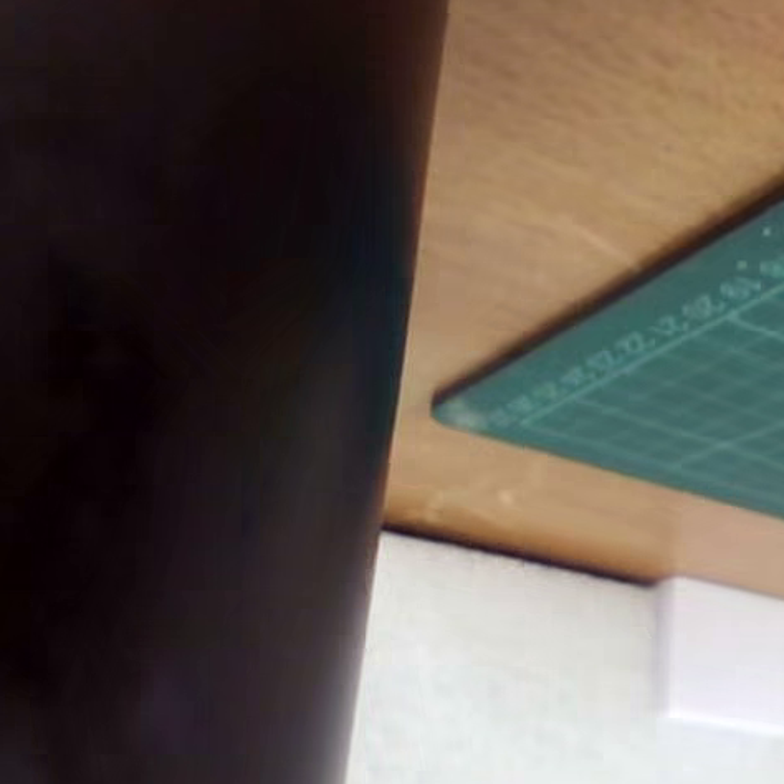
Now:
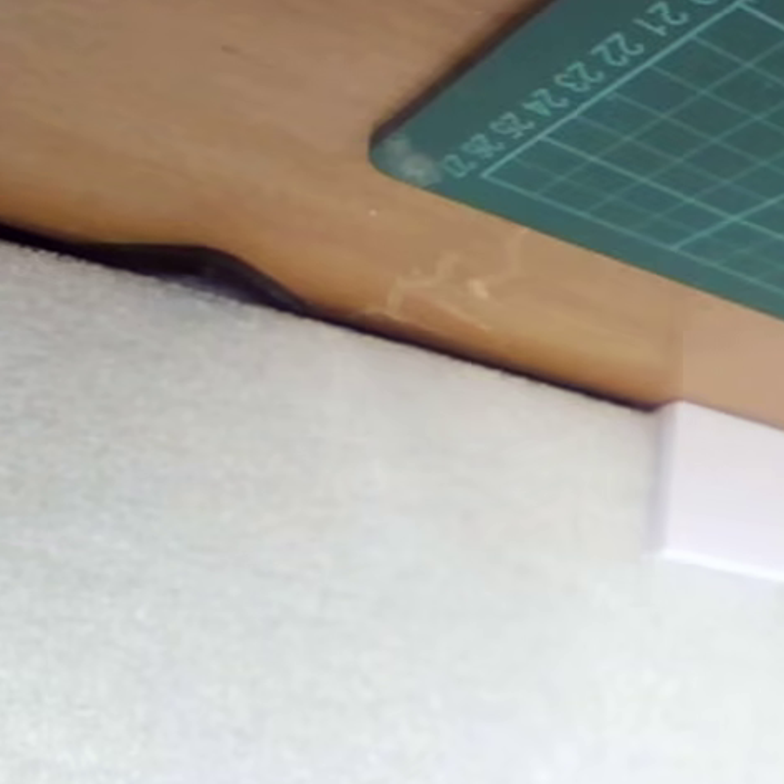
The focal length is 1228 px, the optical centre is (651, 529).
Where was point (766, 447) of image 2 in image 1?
[753, 612]
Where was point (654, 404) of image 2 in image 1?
[653, 580]
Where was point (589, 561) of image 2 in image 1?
[602, 724]
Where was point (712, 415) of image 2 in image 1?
[704, 587]
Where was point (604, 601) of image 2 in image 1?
[617, 759]
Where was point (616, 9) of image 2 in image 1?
[635, 321]
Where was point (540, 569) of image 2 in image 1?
[559, 734]
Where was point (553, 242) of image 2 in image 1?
[573, 465]
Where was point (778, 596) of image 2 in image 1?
[770, 746]
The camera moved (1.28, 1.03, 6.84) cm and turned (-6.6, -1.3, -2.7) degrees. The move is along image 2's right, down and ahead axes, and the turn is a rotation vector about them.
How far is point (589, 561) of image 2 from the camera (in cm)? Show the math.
Match in image 1: (602, 724)
Lens distortion: small
Corrected for the turn = (602, 724) rotated by (6.6, 1.3, 2.7) degrees = (625, 579)
Parallax in x = 625 - 589 = 36 px
Pixels from centre = 625 - 651 = -26 px
Depth = (focal length * move right - pixels from centre * move ahead) / parallax = (1228 * 1.28 - (-26) * 6.84) / 36 = (1571.84 - (-177.84)) / 36 = 1749.68 / 36 = 48.6 cm
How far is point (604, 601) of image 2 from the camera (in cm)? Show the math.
Match in image 1: (617, 759)
Lens distortion: small
Corrected for the turn = (617, 759) rotated by (6.6, 1.3, 2.7) degrees = (638, 614)
Parallax in x = 638 - 604 = 34 px
Pixels from centre = 638 - 651 = -13 px
Depth = (focal length * move right - pixels from centre * move ahead) / parallax = (1228 * 1.28 - (-13) * 6.84) / 34 = (1571.84 - (-88.92)) / 34 = 1660.76 / 34 = 48.8 cm
